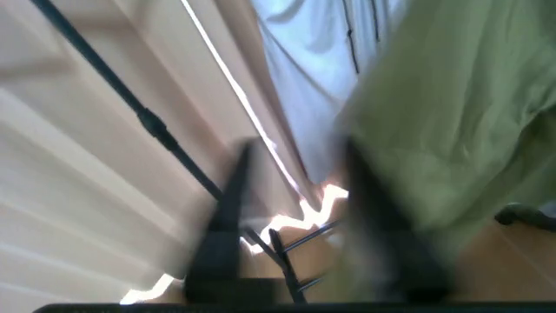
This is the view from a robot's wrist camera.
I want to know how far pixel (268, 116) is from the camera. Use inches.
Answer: Approx. 31.3in
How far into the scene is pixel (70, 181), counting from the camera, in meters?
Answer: Approx. 0.813m
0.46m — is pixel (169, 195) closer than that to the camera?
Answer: No
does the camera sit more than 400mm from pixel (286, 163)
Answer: Yes
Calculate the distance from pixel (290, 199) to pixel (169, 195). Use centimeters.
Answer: Approx. 44.5cm
